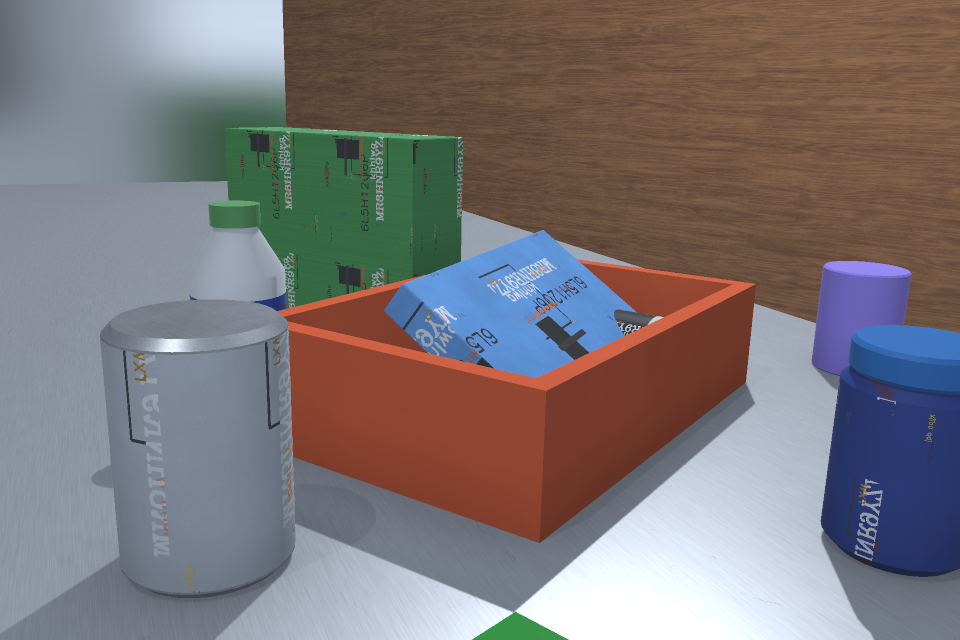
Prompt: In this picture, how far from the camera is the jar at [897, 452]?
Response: 14.5 in

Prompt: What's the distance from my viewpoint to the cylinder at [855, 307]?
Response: 25.5 in

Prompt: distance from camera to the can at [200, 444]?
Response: 13.1 in

